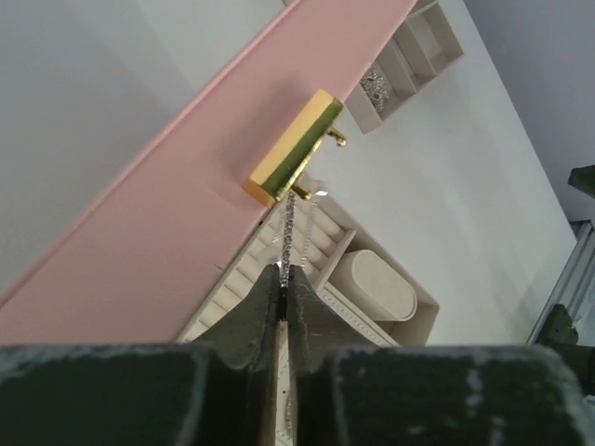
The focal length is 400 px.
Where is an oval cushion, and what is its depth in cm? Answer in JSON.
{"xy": [379, 286], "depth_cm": 30.9}
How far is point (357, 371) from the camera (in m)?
0.03
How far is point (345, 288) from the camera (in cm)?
30.3
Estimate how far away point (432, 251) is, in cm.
48.0
